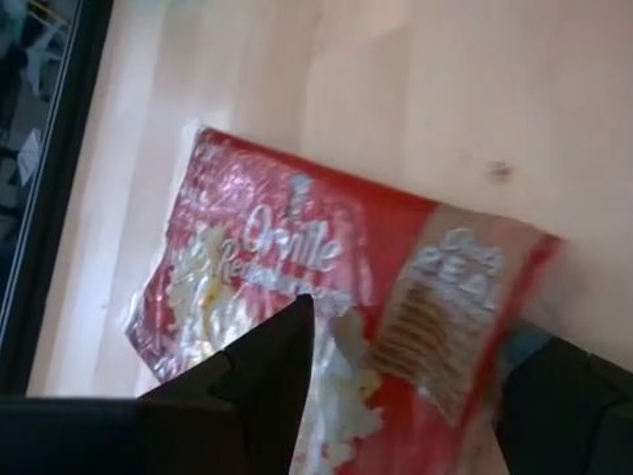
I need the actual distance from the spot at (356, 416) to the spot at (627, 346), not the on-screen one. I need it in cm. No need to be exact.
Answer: about 6 centimetres
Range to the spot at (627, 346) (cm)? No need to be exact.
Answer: about 8 centimetres
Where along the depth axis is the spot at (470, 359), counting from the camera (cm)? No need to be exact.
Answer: about 9 centimetres
